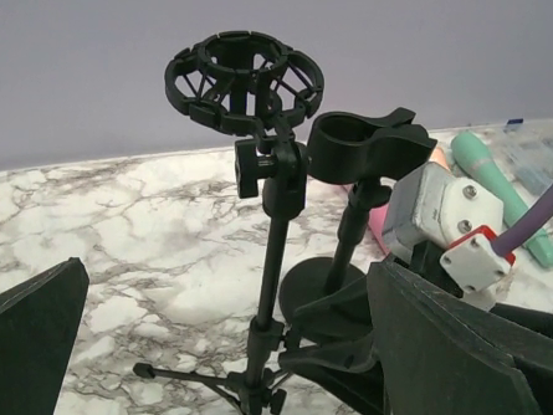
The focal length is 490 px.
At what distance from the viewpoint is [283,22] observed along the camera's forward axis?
2.022ft

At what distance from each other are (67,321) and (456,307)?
0.100 meters

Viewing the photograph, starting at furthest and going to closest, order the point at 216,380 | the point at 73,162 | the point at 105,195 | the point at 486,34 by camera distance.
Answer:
the point at 486,34 → the point at 73,162 → the point at 105,195 → the point at 216,380

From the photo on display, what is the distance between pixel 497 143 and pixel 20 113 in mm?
705

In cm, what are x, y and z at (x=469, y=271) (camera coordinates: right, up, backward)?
(8.3, -2.8, -21.3)

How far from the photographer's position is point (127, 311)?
0.504 m

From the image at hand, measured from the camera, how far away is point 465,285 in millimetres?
216

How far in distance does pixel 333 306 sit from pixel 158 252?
11.76 inches

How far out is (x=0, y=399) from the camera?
0.094 meters

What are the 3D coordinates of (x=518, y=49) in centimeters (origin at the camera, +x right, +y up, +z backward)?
(36.6, 24.0, -75.4)

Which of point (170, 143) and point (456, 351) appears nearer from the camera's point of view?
point (456, 351)

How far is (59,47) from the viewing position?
1.817 feet

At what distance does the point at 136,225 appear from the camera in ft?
1.934

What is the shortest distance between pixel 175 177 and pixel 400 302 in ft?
1.872

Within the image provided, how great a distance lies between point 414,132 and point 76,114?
17.37 inches

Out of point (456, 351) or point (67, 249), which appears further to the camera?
point (67, 249)

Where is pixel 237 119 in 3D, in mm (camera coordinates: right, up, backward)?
(-21, 47, -262)

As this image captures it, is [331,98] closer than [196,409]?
No

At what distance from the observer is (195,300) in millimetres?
525

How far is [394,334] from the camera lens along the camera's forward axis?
12.6cm

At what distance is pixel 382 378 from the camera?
280 mm

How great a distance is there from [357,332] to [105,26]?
1.465 feet

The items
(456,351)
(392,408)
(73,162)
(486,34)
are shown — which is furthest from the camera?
(486,34)
